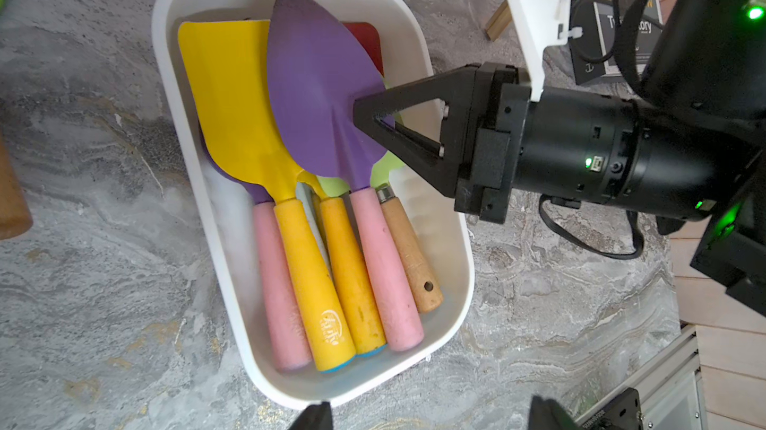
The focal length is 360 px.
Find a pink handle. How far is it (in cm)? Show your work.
Location: (395, 303)
Edge pixels: (359, 190), (409, 348)
Span in the image = sqrt((409 - 359)**2 + (348 - 190)**2) = 166 px
Real span ~ 10.3 cm
Depth = focal length * real span / span in the image = 360 * 10.3 / 166 = 22.3 cm
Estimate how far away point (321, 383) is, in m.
0.218
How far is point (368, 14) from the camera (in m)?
0.239
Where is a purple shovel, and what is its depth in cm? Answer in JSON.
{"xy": [321, 69], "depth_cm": 19.7}
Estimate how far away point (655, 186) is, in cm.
16.2
